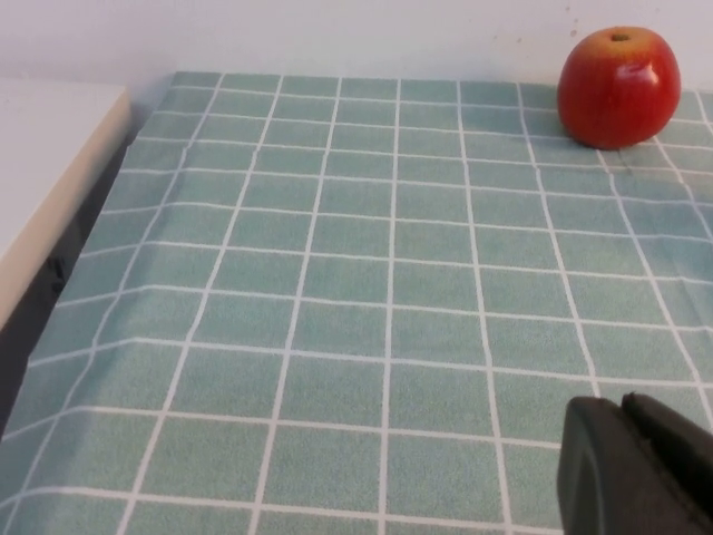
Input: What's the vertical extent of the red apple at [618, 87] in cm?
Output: 7.2
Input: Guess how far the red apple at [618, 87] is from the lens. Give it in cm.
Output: 44.3
